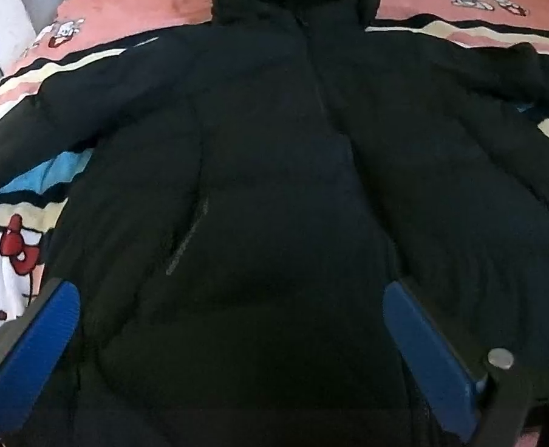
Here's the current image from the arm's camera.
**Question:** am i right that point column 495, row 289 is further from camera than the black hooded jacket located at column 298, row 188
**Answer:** no

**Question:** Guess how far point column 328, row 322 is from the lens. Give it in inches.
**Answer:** 8.4 inches or so.

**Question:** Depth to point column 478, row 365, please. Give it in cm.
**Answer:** Its depth is about 7.0 centimetres.

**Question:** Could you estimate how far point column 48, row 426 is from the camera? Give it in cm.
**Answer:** Close to 17.2 centimetres.

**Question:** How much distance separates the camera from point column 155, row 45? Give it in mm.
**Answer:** Approximately 444 millimetres.

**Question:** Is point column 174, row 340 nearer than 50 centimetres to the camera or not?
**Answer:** yes

